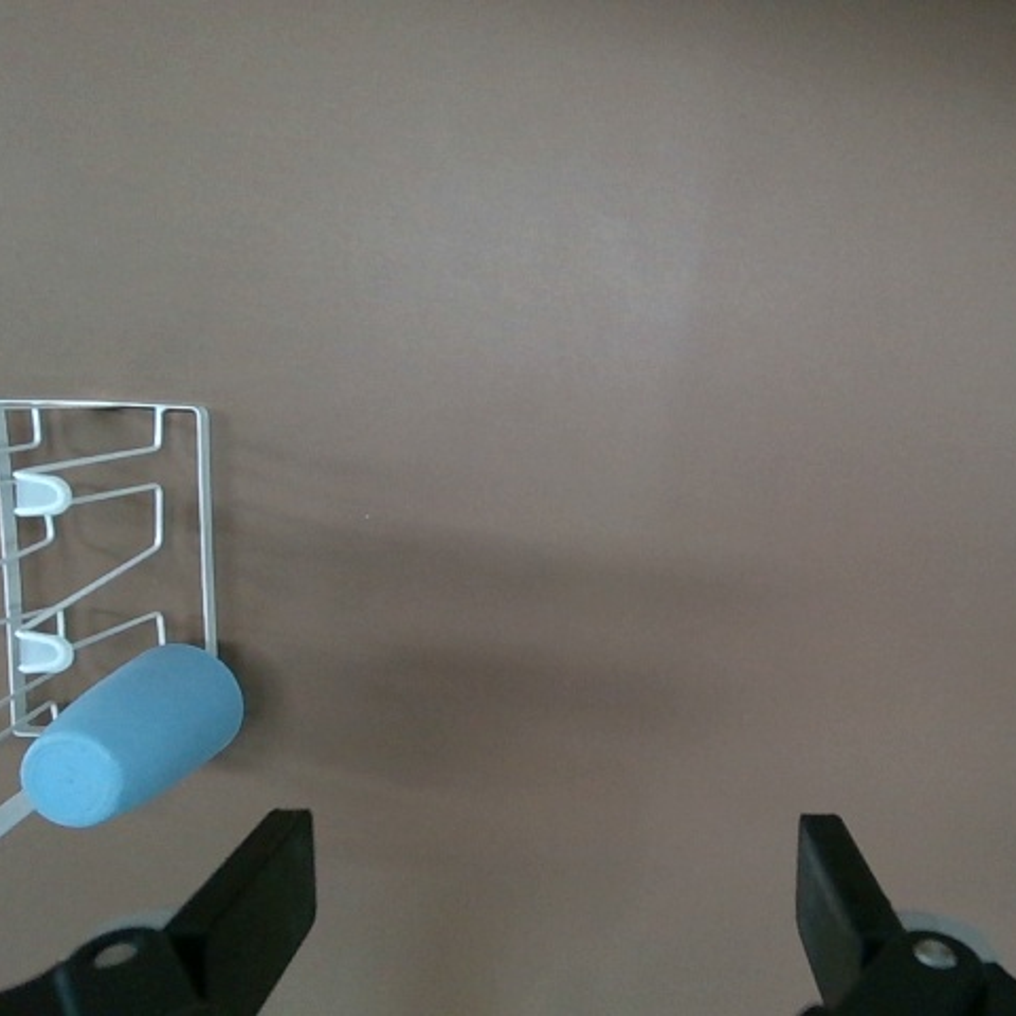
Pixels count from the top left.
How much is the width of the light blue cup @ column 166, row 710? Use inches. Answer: 2.7 in
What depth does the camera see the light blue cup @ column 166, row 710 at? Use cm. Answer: 45.8 cm
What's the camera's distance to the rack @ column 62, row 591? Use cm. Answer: 55.4 cm
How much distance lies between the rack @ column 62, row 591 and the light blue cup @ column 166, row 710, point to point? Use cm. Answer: 16.7 cm
